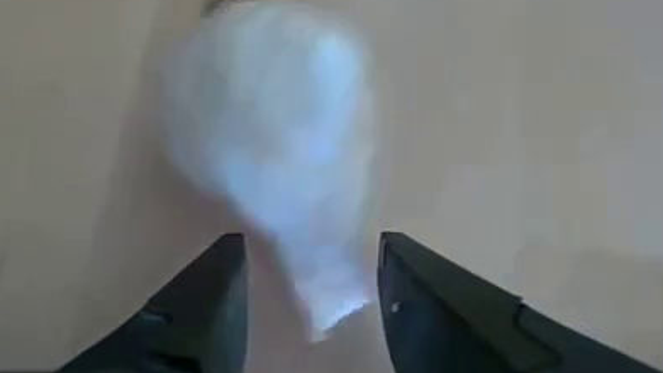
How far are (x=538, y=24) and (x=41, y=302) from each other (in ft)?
0.442

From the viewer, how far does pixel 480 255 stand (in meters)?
0.130

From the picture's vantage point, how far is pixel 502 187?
0.135 metres

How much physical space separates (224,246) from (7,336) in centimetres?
5.0

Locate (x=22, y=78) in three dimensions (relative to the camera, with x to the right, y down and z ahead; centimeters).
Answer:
(-6.9, -2.4, 11.5)

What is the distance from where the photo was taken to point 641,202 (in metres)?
0.142

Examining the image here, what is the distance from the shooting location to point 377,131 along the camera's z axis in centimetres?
13.1

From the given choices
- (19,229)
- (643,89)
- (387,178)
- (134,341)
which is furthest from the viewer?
(643,89)

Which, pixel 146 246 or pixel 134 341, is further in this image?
pixel 146 246

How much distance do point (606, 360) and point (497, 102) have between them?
0.276 feet

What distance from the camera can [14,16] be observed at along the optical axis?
117mm

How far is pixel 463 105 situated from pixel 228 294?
0.264 ft

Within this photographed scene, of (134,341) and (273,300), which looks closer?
(134,341)

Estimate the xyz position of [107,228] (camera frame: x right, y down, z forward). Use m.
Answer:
(-0.048, 0.009, 0.112)

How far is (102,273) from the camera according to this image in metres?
0.110

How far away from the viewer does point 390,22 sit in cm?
13.8

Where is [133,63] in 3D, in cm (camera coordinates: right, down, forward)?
(-4.6, -2.8, 12.1)

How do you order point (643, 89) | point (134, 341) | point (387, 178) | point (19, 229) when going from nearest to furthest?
point (134, 341) < point (19, 229) < point (387, 178) < point (643, 89)

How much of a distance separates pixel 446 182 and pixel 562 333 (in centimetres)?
6.3

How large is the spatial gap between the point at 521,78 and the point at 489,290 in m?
0.076

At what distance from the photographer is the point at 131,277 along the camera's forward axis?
0.111m

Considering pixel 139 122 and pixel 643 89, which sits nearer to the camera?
pixel 139 122

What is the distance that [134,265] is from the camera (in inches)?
4.42
